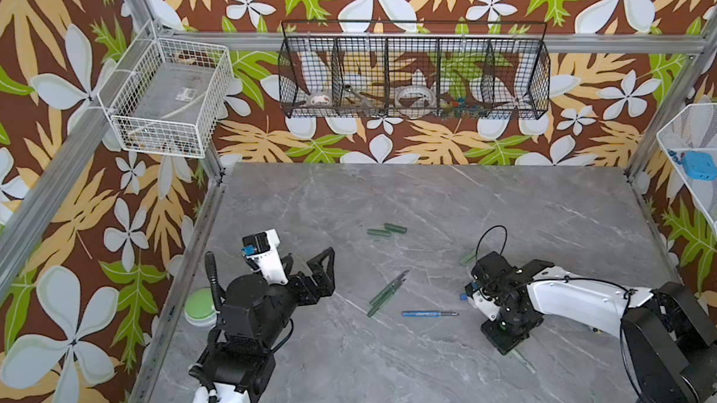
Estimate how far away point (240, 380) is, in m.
0.57
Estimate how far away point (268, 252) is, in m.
0.69
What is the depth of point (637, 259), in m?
1.06
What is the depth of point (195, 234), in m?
1.15
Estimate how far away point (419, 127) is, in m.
1.16
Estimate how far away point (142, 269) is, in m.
0.92
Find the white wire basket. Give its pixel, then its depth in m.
(167, 96), 0.871 m
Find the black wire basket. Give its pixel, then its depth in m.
(338, 72), 0.987 m
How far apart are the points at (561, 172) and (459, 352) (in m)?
0.62
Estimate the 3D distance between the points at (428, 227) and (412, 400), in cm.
42.3
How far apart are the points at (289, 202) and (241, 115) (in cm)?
25.4
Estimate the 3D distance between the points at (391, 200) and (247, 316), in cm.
64.2
